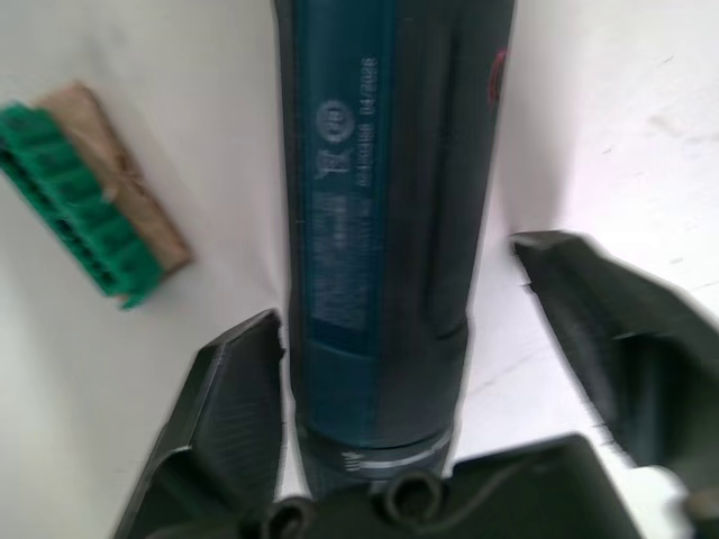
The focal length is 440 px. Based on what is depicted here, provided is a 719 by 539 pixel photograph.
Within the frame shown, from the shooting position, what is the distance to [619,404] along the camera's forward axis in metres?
0.07

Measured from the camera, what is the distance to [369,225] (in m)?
0.07

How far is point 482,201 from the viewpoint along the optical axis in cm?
7.5

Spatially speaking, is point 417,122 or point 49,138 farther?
point 49,138

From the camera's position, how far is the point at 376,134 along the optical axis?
2.43 inches

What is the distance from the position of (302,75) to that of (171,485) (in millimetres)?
62

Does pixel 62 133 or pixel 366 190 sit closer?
pixel 366 190

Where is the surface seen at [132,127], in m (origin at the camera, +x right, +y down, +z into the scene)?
(-0.050, -0.030, 0.094)

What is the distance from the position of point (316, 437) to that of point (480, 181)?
0.06 m

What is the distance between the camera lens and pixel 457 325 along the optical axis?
0.08 metres

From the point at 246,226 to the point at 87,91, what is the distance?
0.143 ft

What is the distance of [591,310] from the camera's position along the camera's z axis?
0.226 ft

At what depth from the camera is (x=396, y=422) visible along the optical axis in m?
0.09

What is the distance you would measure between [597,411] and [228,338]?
6.8cm

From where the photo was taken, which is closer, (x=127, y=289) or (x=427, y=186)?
(x=427, y=186)

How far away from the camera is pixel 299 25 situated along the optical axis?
0.202 ft

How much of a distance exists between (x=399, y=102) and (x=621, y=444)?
6.2 cm

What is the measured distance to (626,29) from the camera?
0.270 ft

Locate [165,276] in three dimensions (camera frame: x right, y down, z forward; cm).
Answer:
(-4.9, 0.3, 10.9)

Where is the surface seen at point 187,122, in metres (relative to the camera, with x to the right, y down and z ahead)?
(-0.037, -0.030, 0.091)

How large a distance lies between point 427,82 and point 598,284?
0.04 meters
